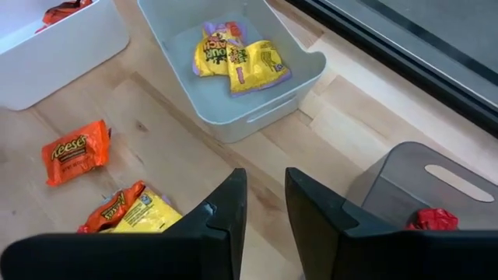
To line up the gripper with the orange foil packet near (75, 150), which way, left or right, should the gripper be moved in the camera's view?
left
Which way does the translucent grey handled bin near (436, 194) travel if it's shoved inward, toward the photo's middle, left or right?
left
